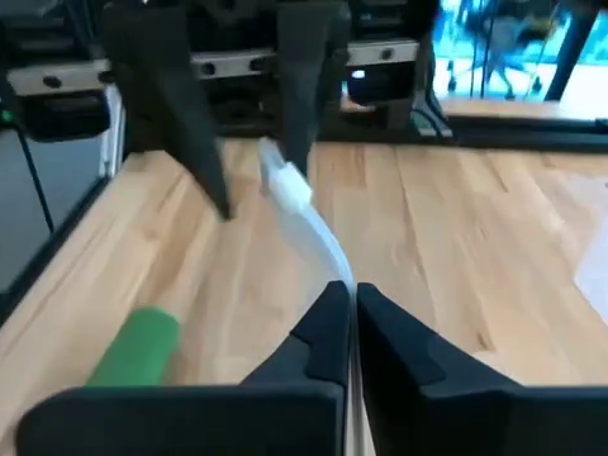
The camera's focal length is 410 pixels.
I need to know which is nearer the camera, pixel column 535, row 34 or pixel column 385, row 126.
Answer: Pixel column 385, row 126
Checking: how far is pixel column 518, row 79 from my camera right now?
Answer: 105.4 in
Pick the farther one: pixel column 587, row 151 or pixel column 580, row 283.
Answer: Pixel column 587, row 151
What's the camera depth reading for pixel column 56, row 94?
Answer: 6.7 in
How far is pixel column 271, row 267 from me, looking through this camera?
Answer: 15.5 in
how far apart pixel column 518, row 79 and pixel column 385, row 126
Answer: 103.2 in
